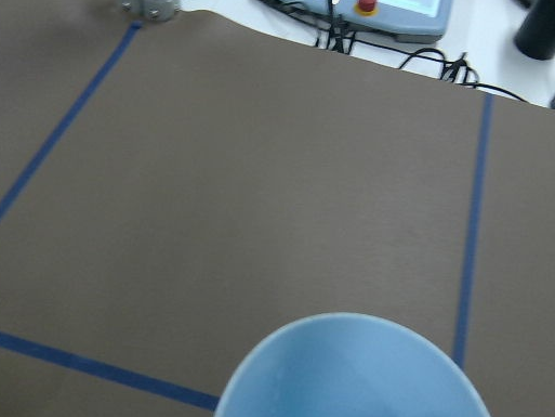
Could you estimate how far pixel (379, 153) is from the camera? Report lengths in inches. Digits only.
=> 20.1
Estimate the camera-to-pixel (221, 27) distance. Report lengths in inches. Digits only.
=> 24.3
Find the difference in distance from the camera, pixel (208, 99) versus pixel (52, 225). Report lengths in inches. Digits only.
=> 4.3
